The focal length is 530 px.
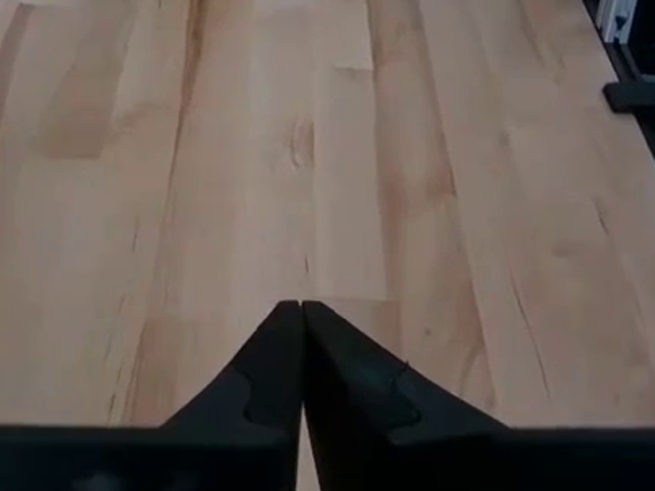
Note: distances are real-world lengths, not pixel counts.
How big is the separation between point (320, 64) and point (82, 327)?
0.25 metres

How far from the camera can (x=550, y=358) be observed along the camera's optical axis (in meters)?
0.30

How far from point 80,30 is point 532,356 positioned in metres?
0.38

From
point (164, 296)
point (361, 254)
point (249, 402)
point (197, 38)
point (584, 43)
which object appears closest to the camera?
point (249, 402)

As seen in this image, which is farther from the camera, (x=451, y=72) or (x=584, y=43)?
(x=584, y=43)

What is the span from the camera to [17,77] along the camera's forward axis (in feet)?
1.12

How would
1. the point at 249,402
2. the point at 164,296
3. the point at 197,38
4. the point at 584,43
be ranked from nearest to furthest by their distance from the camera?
the point at 249,402, the point at 164,296, the point at 197,38, the point at 584,43

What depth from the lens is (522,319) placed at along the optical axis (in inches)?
12.29

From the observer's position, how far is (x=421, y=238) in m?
0.33

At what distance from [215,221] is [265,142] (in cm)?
7.1

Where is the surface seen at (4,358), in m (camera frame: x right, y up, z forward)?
(-0.163, -0.057, 0.248)

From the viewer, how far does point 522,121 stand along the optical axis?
1.299 ft

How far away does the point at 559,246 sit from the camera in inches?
13.52

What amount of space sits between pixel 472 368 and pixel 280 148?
0.580 feet

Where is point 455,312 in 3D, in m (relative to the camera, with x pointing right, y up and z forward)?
(0.071, -0.038, 0.306)

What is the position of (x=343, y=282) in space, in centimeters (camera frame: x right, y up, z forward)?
(0.8, -2.1, 30.4)

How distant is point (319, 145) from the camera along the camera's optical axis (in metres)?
0.35

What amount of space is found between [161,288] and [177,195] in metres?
0.06

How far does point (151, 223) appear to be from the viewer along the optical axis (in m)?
0.30

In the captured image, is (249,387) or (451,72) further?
(451,72)

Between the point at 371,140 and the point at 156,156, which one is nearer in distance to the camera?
the point at 156,156

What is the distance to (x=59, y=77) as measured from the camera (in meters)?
0.35
